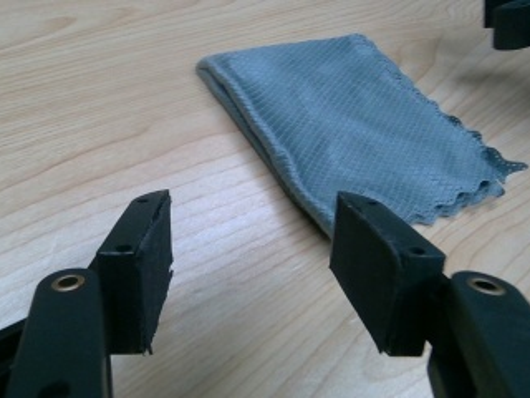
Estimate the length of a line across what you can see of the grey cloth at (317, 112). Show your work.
Physical span: about 13.1 cm
Edge pixels: (241, 52), (446, 215)
Span in pixels = sqrt((446 - 241)^2 + (215 - 52)^2) = 262 px
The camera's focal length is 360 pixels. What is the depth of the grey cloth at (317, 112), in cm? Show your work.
Depth = focal length * physical span / span in pixels = 360 * 13.1 / 262 = 18.0 cm
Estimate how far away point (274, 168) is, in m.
0.158
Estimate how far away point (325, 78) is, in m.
0.200
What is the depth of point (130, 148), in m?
0.155
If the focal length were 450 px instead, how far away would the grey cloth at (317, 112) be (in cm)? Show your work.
Depth = focal length * physical span / span in pixels = 450 * 13.1 / 262 = 22.5 cm
